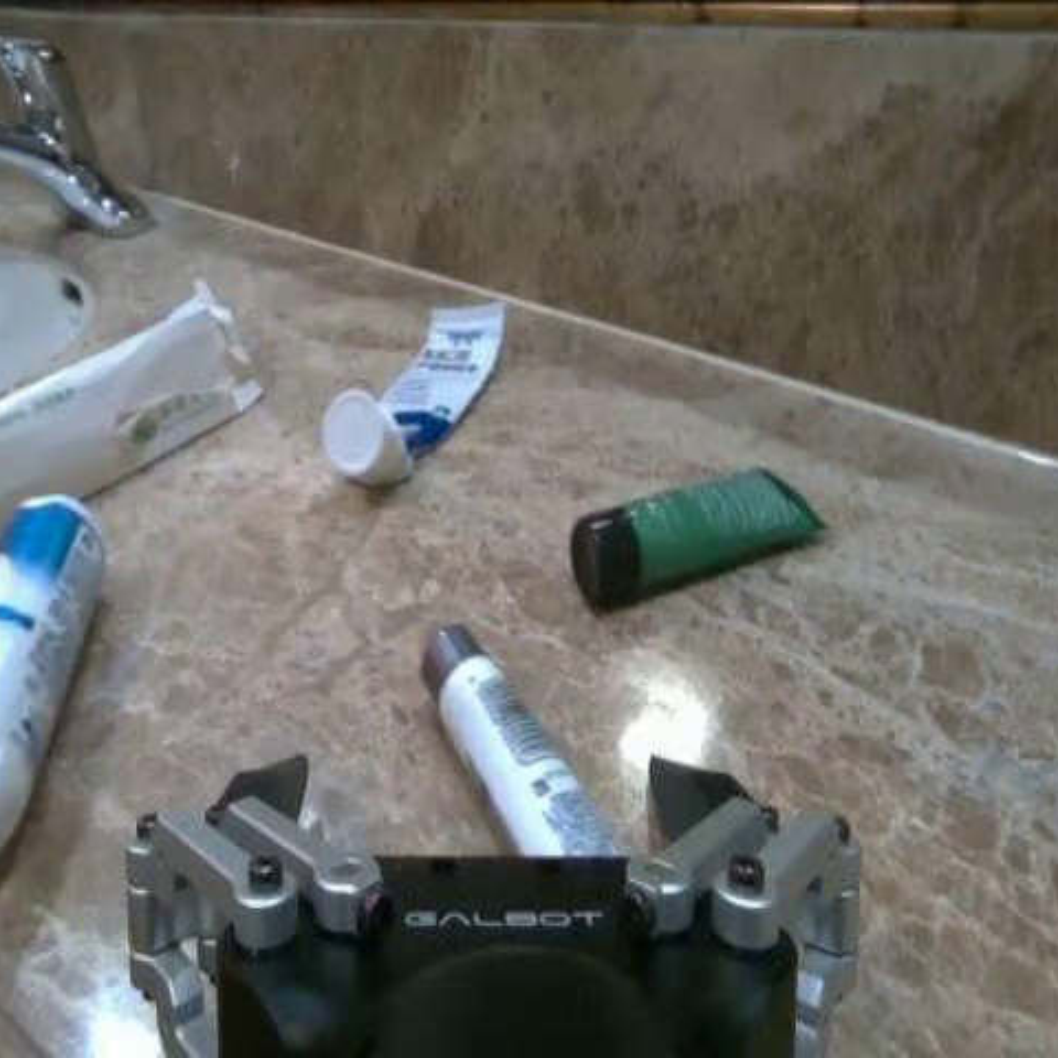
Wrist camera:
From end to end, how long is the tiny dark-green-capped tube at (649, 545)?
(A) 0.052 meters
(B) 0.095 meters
B

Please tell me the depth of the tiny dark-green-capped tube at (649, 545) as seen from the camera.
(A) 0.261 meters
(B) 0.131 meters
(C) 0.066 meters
A

